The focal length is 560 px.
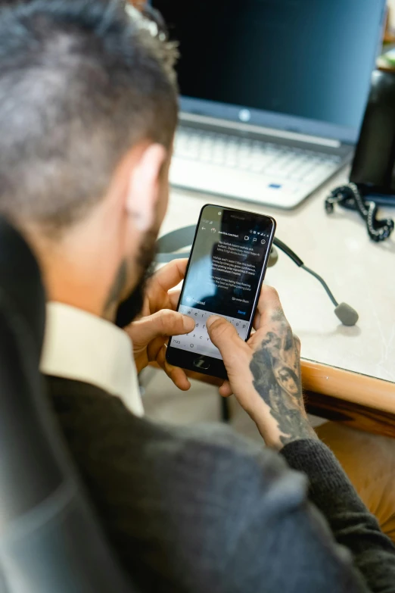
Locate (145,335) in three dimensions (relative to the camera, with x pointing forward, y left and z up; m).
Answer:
(0.73, 0.07, -0.05)

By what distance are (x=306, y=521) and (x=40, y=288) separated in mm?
243

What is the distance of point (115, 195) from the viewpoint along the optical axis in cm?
43

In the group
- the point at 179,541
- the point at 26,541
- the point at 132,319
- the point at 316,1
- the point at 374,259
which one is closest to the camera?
the point at 26,541

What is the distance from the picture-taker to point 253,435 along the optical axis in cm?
128

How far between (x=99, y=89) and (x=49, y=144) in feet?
0.19

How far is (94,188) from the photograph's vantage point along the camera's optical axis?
42 centimetres

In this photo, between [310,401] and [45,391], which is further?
[310,401]

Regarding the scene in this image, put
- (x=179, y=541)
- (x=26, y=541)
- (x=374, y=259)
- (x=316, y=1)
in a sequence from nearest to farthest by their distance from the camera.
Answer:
(x=26, y=541), (x=179, y=541), (x=374, y=259), (x=316, y=1)

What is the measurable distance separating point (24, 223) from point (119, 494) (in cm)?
20

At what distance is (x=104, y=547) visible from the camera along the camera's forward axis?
28 cm

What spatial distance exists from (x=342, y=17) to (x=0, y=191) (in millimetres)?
879

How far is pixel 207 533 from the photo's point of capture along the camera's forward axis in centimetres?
35

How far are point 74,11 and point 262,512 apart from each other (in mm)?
388

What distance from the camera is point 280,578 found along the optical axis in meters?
0.37

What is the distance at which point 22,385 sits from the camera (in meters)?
0.25

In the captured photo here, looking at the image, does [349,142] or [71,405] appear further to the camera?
[349,142]

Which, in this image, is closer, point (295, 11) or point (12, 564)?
point (12, 564)

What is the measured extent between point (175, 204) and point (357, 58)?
0.45 m

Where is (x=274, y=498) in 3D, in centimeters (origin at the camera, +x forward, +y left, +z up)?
(36, -5, -13)

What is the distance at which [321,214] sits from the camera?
953 mm

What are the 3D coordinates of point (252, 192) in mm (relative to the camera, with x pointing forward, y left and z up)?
(979, -97, 183)

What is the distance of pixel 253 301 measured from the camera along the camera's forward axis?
0.72 m
